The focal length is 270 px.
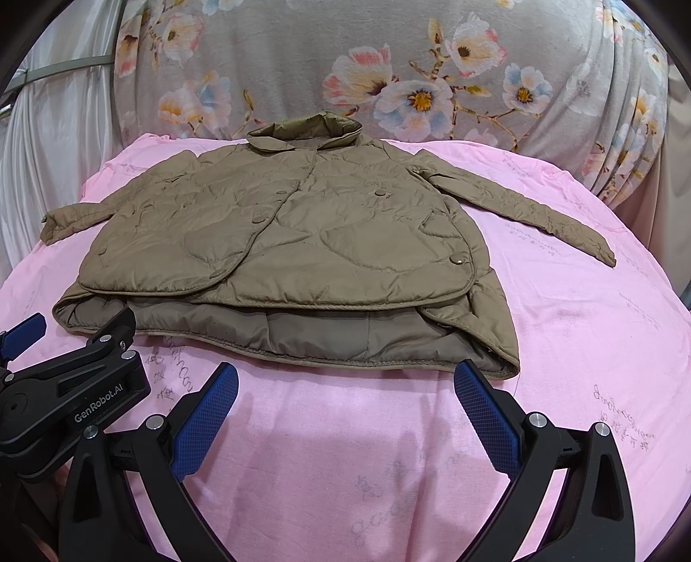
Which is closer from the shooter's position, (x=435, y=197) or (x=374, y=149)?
(x=435, y=197)

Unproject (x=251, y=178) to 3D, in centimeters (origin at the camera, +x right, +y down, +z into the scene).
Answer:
(-14.8, -17.2, 36.8)

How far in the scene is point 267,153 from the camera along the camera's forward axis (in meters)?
0.492

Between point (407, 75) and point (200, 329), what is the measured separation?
0.705 m

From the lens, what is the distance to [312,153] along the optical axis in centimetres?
48.3

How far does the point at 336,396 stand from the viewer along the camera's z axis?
14.7cm

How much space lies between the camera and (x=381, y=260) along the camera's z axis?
199 mm

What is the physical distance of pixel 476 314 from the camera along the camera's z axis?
172 millimetres

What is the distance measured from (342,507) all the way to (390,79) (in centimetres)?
76.7

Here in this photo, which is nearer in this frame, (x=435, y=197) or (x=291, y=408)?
(x=291, y=408)

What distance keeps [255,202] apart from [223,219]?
4.6cm

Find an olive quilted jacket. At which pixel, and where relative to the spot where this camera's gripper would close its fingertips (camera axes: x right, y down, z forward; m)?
[294, 242], offset (-0.045, -0.077, 0.090)

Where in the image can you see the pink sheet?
[583, 337]

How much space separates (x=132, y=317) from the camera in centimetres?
12.6

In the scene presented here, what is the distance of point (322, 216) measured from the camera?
0.827 feet

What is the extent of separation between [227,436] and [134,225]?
29.5 cm

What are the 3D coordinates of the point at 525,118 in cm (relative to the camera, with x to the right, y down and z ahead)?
(50.4, -48.8, 51.4)

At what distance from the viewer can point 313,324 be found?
15.5 centimetres
